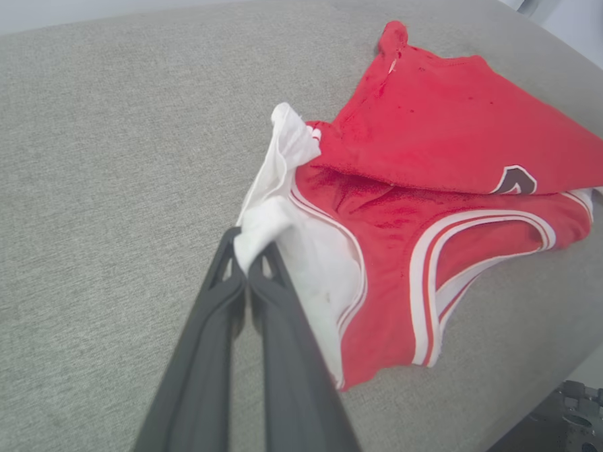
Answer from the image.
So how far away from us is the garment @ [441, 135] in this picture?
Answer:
29.8 centimeters
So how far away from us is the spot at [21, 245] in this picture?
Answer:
18.5 centimeters
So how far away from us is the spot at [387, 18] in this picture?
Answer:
42.8 centimeters
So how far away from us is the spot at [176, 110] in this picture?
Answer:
26.6 centimeters
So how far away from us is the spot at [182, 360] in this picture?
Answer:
6.1 centimeters
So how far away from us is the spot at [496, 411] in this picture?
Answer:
23.9 centimeters
